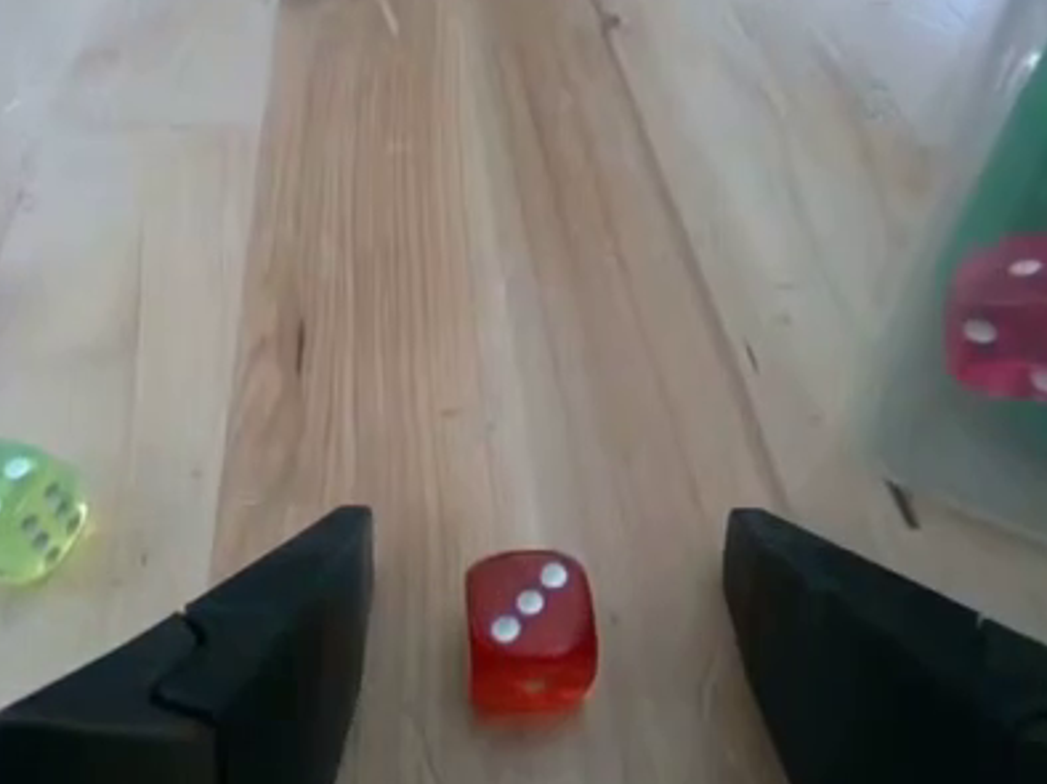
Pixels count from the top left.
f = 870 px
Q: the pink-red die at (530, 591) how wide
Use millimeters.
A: About 14 millimeters
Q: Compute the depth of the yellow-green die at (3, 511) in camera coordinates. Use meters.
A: About 0.105 meters
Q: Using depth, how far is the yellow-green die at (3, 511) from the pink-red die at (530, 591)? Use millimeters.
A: About 64 millimeters
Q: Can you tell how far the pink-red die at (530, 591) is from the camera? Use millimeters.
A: About 95 millimeters
